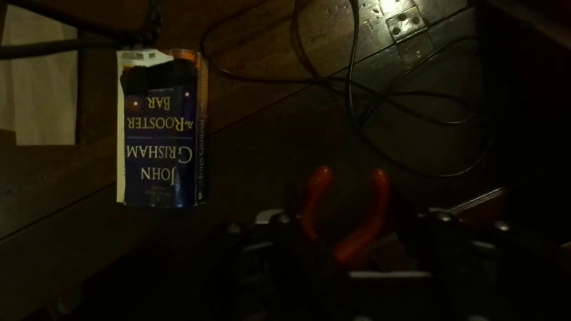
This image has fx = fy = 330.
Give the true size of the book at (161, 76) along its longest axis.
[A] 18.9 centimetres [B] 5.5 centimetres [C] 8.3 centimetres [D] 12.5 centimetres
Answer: A
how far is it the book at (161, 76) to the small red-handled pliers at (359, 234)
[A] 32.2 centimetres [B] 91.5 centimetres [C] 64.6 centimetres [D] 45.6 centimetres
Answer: A
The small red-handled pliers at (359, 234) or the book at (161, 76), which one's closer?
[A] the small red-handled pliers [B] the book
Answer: A
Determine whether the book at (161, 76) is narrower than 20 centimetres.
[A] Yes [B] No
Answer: A
